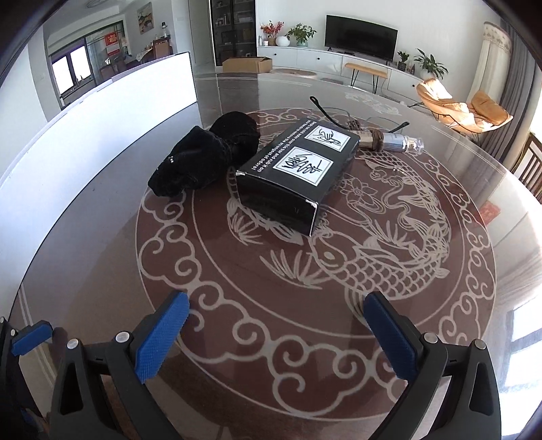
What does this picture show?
A gripper with blue-edged fingers faces a dark, patterned table holding a few small objects, with a bright living room behind it.

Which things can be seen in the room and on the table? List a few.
Black box, crumpled black item, small clear bottle, television, potted plants, chair

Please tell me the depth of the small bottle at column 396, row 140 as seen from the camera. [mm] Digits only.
178

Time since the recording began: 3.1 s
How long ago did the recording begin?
3.1 s

